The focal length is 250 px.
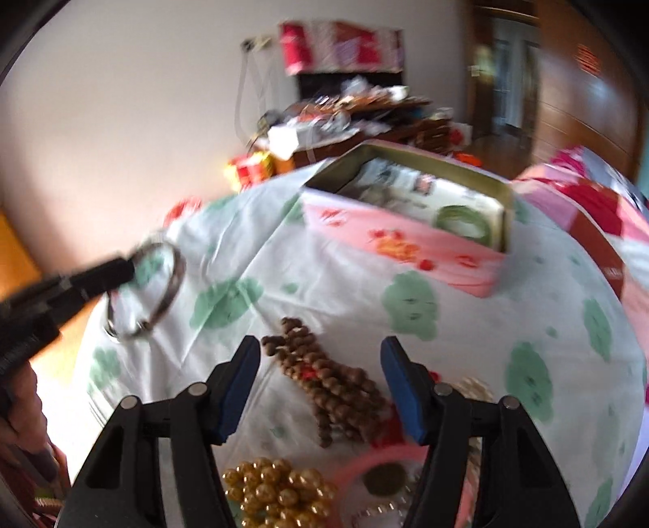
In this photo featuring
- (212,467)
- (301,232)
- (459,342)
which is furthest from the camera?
(301,232)

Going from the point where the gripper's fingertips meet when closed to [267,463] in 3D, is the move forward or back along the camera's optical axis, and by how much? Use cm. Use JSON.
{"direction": "back", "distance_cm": 2.6}

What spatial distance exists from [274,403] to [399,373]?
0.087 meters

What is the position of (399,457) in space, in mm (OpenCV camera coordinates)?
(42, 92, 97)

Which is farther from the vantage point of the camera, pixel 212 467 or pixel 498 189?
pixel 498 189

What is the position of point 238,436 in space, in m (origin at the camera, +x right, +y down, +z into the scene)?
(-0.048, 0.097, 0.124)

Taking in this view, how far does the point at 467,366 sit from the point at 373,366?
66 mm

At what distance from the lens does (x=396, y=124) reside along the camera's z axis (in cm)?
134.5

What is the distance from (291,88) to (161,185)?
967mm

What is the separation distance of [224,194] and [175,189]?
12.63 inches

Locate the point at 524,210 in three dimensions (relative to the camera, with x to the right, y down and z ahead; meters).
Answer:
(0.274, -0.088, 0.234)

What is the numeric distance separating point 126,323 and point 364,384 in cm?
21.1

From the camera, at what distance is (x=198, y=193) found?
4.378ft

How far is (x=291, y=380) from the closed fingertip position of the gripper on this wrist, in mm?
39

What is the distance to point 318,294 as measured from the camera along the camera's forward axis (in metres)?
0.194

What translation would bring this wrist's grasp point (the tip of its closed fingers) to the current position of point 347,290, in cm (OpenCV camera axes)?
(2.3, -2.6, 6.5)

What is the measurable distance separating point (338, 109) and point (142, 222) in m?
1.303

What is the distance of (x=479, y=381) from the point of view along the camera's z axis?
0.126 m

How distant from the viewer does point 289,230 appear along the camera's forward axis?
10.03 inches

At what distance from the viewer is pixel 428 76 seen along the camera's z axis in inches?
60.56

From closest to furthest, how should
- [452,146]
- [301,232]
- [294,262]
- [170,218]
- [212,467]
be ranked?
[212,467], [294,262], [301,232], [170,218], [452,146]

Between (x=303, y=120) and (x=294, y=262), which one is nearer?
(x=294, y=262)

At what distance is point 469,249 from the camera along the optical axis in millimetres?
154

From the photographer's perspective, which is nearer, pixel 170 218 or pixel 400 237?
pixel 400 237

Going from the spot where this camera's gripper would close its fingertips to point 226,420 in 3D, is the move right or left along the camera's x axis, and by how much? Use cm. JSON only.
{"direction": "left", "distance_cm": 3.0}

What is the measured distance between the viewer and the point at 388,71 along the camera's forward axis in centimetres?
123.3

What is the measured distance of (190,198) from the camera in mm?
1326
